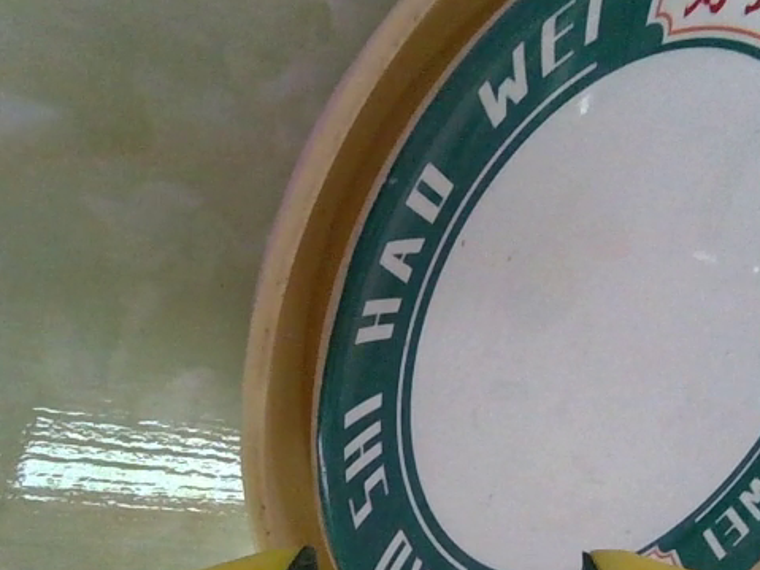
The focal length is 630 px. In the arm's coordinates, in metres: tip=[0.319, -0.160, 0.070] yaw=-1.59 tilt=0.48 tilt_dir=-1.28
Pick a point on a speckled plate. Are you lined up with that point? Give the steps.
Speckled plate: at (605, 278)
Where the gripper would land: (388, 460)
Gap right in the picture ≈ 0.060 m
Gap up in the picture ≈ 0.024 m
Picture right, in the arm's axes = (cos(yaw), sin(yaw)) = (cos(-1.59), sin(-1.59)) = (-0.019, -1.000)
Picture up, in the arm's axes = (-sin(yaw), cos(yaw)) = (1.000, -0.019)
Move = gap right × picture right + gap up × picture up = 0.060 × (-0.019, -1.000) + 0.024 × (1.000, -0.019) = (0.023, -0.060) m
Target = tip + move = (0.319, -0.160) + (0.023, -0.060) = (0.342, -0.220) m
Length of the move = √(0.023² + (-0.060)²) = 0.064 m
Lined up (within 0.02 m)? 0.064 ≥ 0.02, so no
